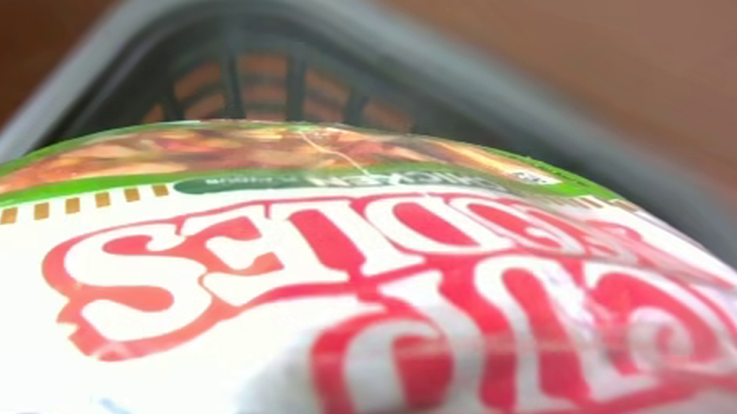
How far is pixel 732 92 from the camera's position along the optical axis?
19.72 inches

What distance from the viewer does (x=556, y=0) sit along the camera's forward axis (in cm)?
48.8

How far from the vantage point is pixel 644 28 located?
0.479 metres

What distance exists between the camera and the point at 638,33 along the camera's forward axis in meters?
0.486

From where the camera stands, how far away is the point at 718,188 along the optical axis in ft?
1.806

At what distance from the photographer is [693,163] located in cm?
55.6

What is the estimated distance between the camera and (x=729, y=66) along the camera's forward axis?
0.479 meters

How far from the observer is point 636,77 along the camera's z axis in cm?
52.9

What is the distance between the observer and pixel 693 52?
48.1 cm
